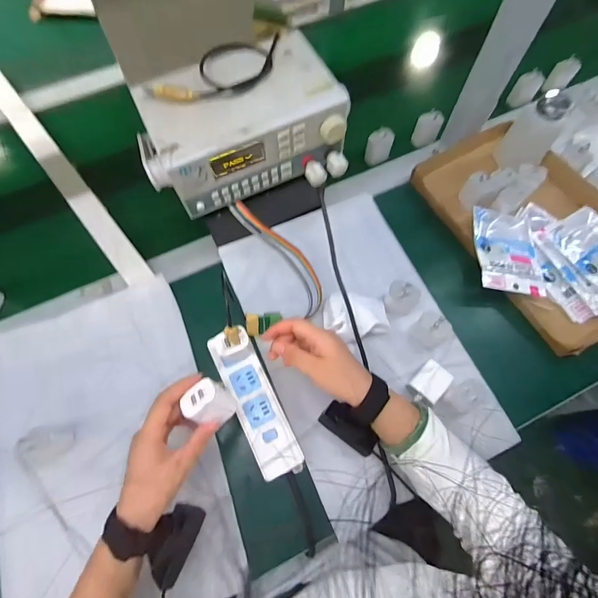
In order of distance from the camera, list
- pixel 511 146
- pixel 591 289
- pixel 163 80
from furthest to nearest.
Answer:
1. pixel 511 146
2. pixel 591 289
3. pixel 163 80

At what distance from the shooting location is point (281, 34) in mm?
419

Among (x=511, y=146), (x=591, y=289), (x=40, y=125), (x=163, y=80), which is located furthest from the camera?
(x=40, y=125)

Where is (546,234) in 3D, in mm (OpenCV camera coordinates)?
(373, -97, 526)

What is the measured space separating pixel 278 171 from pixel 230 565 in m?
0.468

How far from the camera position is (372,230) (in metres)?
0.559

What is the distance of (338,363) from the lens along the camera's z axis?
1.284 ft

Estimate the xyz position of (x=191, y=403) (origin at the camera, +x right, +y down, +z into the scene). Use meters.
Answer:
(-0.112, 0.108, 0.363)

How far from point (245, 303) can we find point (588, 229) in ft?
1.728

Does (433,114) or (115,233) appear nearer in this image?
(115,233)

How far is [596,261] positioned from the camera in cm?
50.2

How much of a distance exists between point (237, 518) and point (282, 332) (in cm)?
23.1

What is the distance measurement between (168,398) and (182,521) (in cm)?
12.6

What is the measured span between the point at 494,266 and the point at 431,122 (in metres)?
0.279

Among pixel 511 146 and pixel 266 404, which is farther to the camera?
pixel 511 146

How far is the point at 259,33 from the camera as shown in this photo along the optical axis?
0.412 m

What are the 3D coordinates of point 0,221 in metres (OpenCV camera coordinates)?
(-0.485, -0.126, 0.567)

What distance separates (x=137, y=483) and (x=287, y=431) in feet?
0.561

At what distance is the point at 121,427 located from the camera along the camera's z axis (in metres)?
0.461

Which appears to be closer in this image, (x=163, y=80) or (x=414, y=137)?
(x=163, y=80)

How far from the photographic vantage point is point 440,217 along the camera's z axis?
55.6cm

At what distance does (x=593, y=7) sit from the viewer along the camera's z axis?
0.821 m

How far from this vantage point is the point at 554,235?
20.39 inches
